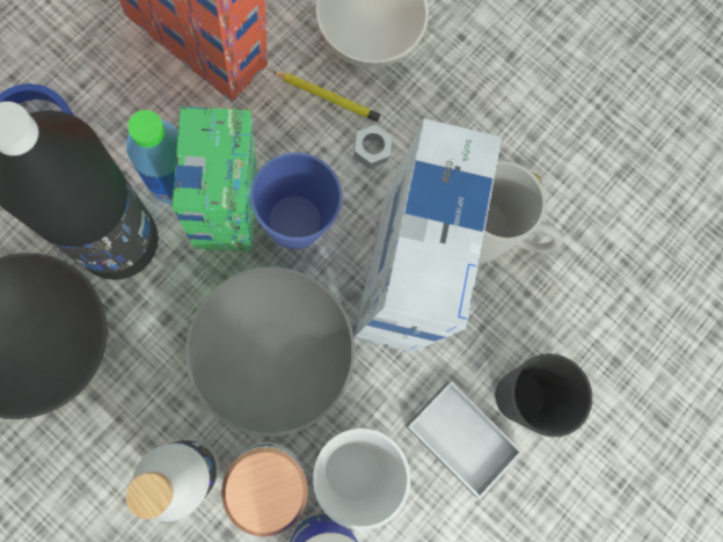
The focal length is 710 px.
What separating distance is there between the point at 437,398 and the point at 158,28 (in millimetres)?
487

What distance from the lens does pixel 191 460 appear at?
568 millimetres

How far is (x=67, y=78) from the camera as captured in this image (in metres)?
0.771

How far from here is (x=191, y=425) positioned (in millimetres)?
715

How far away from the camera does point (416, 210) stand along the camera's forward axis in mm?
549

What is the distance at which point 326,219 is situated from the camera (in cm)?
73.4

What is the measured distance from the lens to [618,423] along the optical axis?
76.4 centimetres

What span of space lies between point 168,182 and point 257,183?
0.090m

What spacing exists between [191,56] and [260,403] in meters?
0.372

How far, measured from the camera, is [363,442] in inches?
28.19

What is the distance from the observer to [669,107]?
842 mm

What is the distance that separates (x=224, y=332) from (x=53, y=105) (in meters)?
0.315

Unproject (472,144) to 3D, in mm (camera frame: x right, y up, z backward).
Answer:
(86, 99, -564)

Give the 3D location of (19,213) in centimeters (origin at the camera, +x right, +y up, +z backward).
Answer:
(-24.7, 4.1, -50.2)

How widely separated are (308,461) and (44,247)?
355mm

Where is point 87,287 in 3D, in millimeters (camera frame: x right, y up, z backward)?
(-271, -17, -692)

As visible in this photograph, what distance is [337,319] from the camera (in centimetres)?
71.8

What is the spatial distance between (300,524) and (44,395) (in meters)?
0.282
